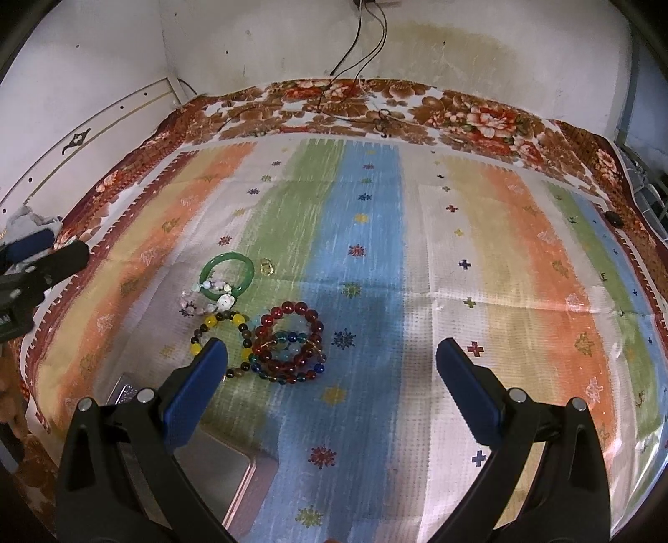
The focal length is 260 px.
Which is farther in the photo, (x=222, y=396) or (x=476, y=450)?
(x=222, y=396)

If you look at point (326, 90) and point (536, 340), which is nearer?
point (536, 340)

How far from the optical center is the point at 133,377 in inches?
8.17

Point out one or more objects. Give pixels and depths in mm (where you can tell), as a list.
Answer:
- floral sheet (479, 112): 611 mm
- striped cloth (501, 250): 316 mm
- red bead bracelet (292, 342)
- grey metal box (221, 467): 115 mm
- green bangle (227, 275)
- yellow-and-black bead bracelet (219, 334)

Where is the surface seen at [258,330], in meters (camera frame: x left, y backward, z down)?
(0.075, -0.243, 0.060)

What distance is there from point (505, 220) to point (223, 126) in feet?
2.728

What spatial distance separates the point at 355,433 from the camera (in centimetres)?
18.6

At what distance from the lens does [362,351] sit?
0.785 feet

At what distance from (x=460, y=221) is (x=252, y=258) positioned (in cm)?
30.7

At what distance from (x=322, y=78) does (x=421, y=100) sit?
1.325 feet

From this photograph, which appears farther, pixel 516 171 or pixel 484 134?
pixel 484 134

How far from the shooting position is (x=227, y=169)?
1.614ft

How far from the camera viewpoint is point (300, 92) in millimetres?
784

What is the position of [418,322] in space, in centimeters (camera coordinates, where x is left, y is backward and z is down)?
(-8.9, -25.5, 5.4)

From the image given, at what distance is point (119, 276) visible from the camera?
0.308 meters

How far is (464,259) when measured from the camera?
0.308m

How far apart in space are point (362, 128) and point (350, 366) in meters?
0.605

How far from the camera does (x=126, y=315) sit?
0.259m
